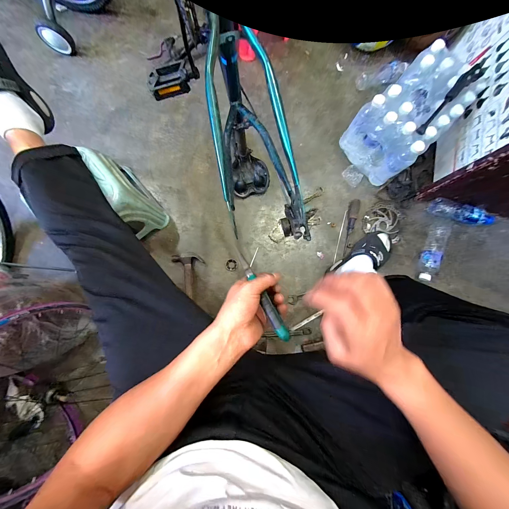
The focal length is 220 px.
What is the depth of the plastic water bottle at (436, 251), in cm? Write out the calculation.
Endpoints: (443, 220), (423, 282)
Real span ≈ 23.6 cm
Span in pixels = sqrt((443 - 423)^2 + (282 - 220)^2) = 65 px
Distance = focal length * real span / span in pixels = 220 * 23.6 / 65 = 79.9 cm
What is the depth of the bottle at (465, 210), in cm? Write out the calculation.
Endpoints: (428, 205), (494, 221)
Real span ≈ 25.2 cm
Span in pixels = sqrt((494 - 428)^2 + (221 - 205)^2) = 68 px
Distance = focal length * real span / span in pixels = 220 * 25.2 / 68 = 81.5 cm
